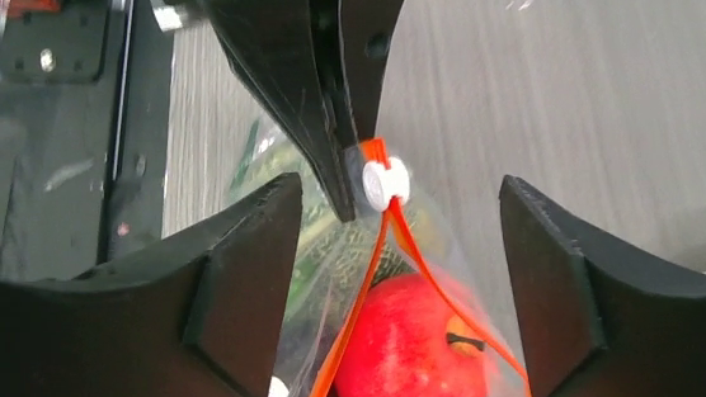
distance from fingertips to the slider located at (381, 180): 0.7 centimetres.
